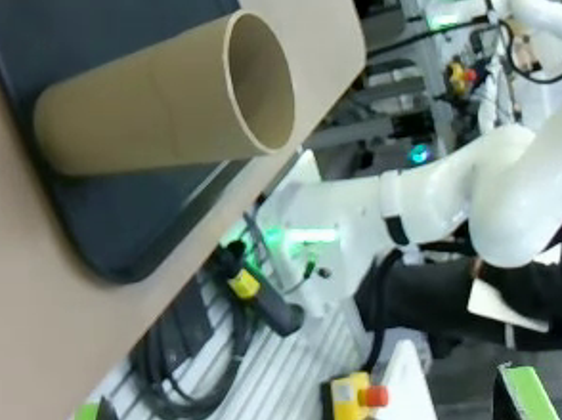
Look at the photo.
the brown cup at (169, 107) span across (centimetres): 7.0
viewer distance to the brown cup at (169, 107) (centimetres): 37.0
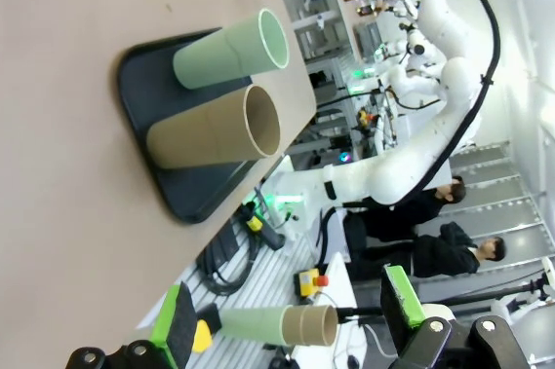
the tan cup at (213, 130) span across (centimetres): 7.0
viewer distance to the tray at (147, 82) (centimetres): 43.4
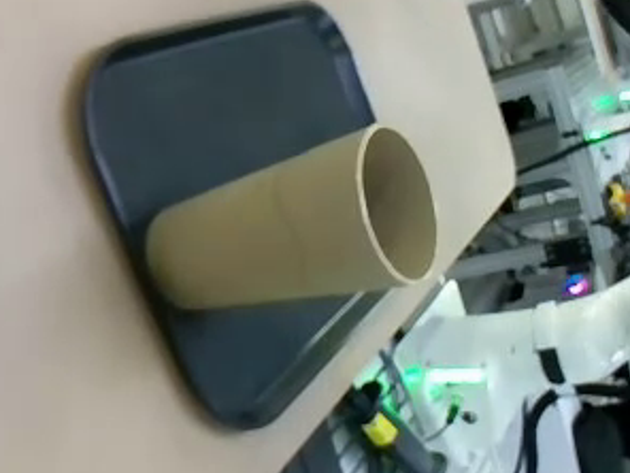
viewer distance to the tan cup at (296, 226) (centimetres): 36.9
